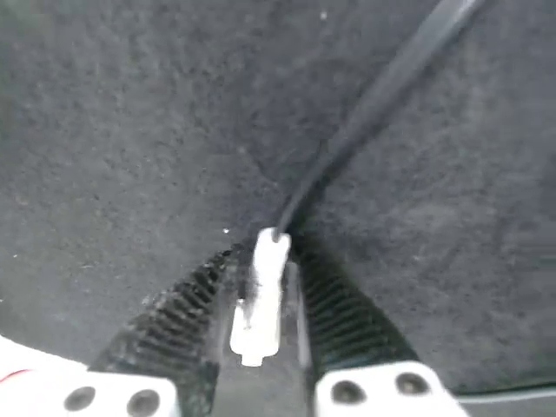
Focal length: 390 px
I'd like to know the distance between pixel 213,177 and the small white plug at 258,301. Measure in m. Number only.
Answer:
0.040
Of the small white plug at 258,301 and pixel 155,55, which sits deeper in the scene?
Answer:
small white plug at 258,301
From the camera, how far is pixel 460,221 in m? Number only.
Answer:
0.096
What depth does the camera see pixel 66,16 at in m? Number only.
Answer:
0.085
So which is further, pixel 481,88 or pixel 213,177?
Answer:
pixel 213,177
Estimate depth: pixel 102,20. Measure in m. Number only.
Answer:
0.083
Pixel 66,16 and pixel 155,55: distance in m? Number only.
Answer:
0.020
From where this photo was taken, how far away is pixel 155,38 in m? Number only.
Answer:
0.083
